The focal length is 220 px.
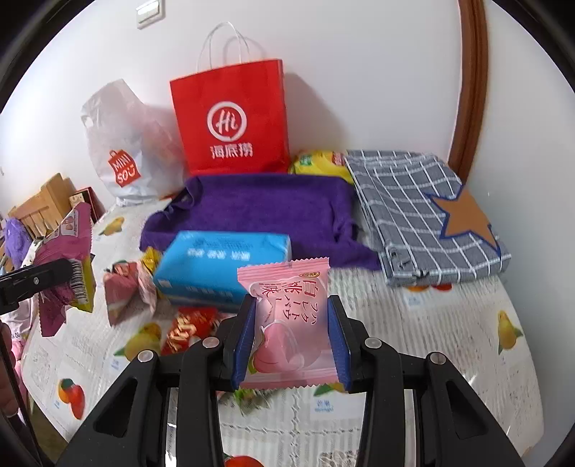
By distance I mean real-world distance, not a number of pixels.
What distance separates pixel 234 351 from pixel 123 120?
503 millimetres

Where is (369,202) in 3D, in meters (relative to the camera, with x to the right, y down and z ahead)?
(0.119, -0.063, 0.319)

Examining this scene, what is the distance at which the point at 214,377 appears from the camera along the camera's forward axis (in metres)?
0.061

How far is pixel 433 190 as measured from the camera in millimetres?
379

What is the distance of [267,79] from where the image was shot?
0.309m

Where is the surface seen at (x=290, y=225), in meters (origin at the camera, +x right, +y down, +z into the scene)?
(-0.001, -0.030, 0.360)

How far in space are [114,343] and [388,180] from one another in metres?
0.547

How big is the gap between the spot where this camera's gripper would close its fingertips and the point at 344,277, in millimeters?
167

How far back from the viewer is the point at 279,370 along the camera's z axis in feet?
0.299

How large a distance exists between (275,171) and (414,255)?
0.316m

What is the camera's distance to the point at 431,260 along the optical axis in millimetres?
255

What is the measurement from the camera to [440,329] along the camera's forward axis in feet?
0.689

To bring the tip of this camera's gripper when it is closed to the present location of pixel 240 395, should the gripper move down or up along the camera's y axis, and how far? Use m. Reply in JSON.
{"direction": "down", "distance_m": 0.106}

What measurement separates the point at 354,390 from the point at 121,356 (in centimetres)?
28.0

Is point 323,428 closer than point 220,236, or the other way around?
point 323,428

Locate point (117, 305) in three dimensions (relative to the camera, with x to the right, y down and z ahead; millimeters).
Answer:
(-235, 84, 224)

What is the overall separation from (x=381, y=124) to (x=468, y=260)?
1.236ft

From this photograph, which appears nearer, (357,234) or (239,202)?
(357,234)

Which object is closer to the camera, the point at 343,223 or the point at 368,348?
the point at 368,348

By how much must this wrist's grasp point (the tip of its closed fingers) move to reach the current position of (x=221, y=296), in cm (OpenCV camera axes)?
(-7.3, 1.8, 8.8)

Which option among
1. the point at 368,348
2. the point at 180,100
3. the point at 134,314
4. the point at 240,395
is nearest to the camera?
the point at 368,348

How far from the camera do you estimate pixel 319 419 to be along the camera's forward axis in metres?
0.154

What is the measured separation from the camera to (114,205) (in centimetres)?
47.5

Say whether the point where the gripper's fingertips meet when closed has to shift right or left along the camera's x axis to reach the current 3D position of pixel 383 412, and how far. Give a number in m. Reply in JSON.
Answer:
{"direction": "right", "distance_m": 0.023}

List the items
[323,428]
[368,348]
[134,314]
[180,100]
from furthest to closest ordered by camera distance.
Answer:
[180,100], [134,314], [323,428], [368,348]

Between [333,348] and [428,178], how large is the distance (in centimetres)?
44.5

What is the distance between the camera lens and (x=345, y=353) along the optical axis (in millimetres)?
71
